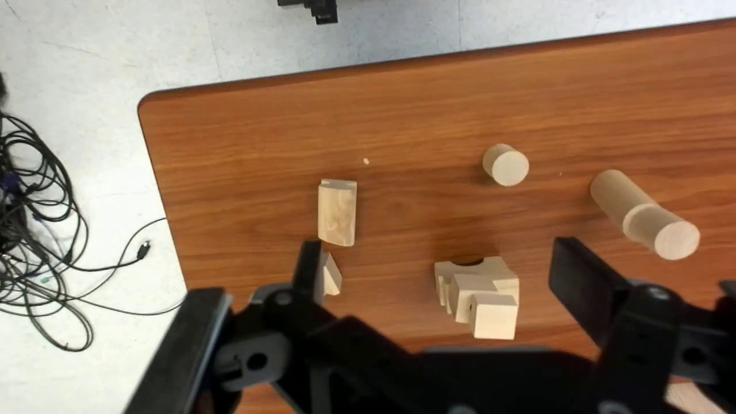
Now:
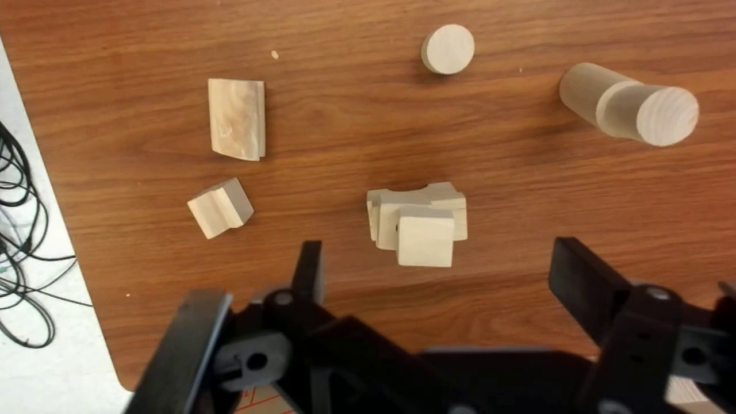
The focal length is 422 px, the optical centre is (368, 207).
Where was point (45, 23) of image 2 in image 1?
[184, 137]
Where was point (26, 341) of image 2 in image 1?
[66, 345]
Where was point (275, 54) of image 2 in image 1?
[366, 161]
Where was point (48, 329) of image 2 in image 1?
[86, 334]
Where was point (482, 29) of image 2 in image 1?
[530, 144]
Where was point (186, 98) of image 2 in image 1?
[292, 192]
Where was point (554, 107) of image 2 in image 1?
[585, 201]
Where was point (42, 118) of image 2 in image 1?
[175, 206]
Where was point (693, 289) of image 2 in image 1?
hidden
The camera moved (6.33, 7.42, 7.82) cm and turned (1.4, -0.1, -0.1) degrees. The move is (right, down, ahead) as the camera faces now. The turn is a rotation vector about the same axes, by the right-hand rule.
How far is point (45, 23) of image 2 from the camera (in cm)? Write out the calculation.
Same point in image 1: (184, 137)
Lens distortion: small
Corrected for the turn = (184, 137) rotated by (-1.4, 0.1, 0.1) degrees = (186, 147)
Disparity in x = 186 - 45 = 141 px
Pixels from centre = 186 - 368 = -182 px
Depth = (focal length * move right - pixels from centre * move ahead) / disparity = (422 * 6.33 - (-182) * 7.82) / 141 = (2671.26 - (-1423.24)) / 141 = 4094.5 / 141 = 29.0 cm
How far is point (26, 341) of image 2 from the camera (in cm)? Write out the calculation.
Same point in image 1: (66, 345)
Lens distortion: small
Corrected for the turn = (66, 345) rotated by (-1.4, 0.1, 0.1) degrees = (64, 356)
Disparity in x = 64 - 26 = 38 px
Pixels from centre = 64 - 368 = -304 px
Depth = (focal length * move right - pixels from centre * move ahead) / disparity = (422 * 6.33 - (-304) * 7.82) / 38 = (2671.26 - (-2377.28)) / 38 = 5048.54 / 38 = 132.9 cm
